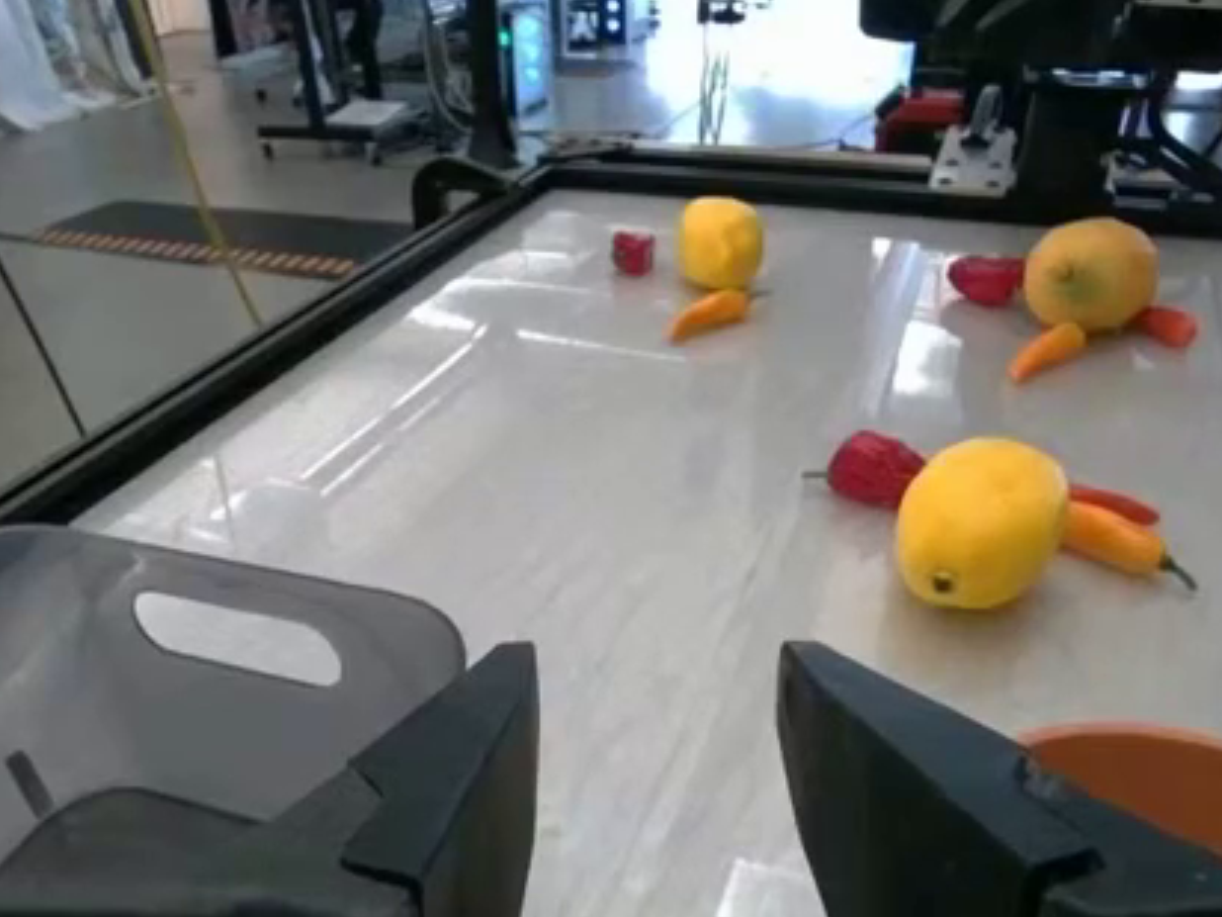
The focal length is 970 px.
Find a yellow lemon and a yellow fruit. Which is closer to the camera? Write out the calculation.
Yellow lemon: pixel (722, 229), depth ≈ 54.5 cm
Yellow fruit: pixel (986, 500), depth ≈ 29.5 cm
Depths: 29.5 < 54.5
Closer to the camera: yellow fruit
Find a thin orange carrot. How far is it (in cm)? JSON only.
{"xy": [1057, 345], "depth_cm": 46.1}
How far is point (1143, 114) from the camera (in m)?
0.627
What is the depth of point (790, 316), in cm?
52.9
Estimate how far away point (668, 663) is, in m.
0.307
